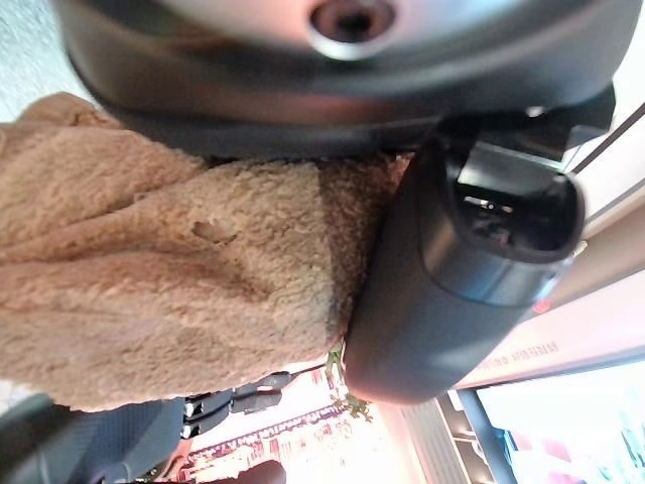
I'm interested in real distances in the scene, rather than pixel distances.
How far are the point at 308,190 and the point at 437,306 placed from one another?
0.122ft

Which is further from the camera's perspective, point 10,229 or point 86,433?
point 86,433

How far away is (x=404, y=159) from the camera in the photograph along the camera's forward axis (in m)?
0.072

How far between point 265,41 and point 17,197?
0.083 metres

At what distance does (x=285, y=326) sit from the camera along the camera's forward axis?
0.073 metres

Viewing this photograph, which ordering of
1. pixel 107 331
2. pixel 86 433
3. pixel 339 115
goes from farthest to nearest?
pixel 86 433
pixel 107 331
pixel 339 115

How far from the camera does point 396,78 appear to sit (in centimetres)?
5.0

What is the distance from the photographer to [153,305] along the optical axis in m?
0.073

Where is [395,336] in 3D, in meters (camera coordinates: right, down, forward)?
(0.015, 0.020, 0.075)

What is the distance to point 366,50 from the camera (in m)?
0.047

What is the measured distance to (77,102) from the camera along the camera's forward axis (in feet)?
0.275

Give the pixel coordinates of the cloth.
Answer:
(151,262)

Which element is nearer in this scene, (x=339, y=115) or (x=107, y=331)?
(x=339, y=115)

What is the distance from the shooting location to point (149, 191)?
0.245 feet

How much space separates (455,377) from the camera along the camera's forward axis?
0.080m

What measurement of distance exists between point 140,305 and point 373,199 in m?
0.060

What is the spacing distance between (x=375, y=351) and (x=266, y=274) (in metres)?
0.034

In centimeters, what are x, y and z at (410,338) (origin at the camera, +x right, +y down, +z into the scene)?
(1.8, 2.0, 7.4)
